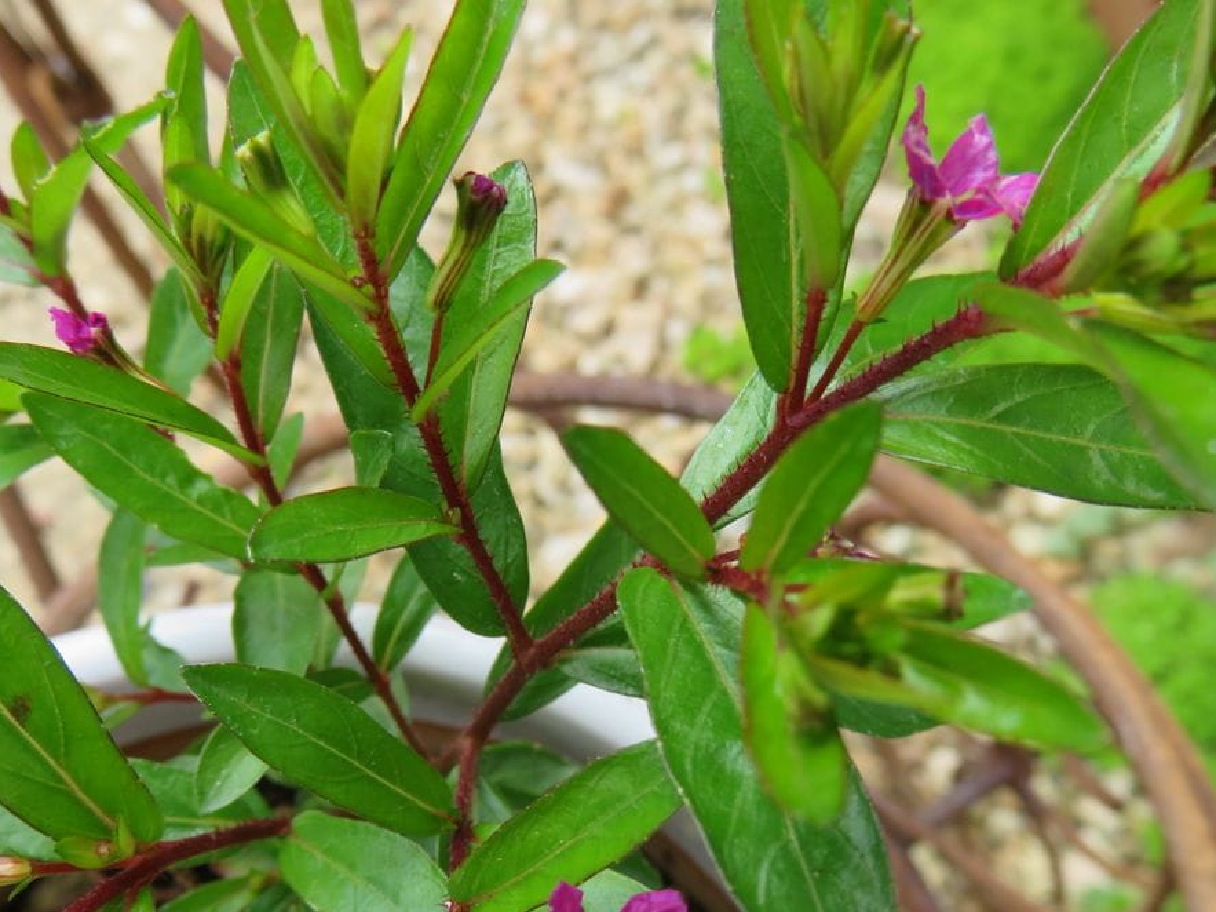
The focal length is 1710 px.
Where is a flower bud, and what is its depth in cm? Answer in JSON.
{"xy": [464, 234], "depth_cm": 15.9}
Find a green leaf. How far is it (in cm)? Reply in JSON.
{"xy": [759, 830], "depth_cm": 15.3}
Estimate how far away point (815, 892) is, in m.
0.154
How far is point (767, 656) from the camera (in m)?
0.145
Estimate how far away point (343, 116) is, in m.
0.152
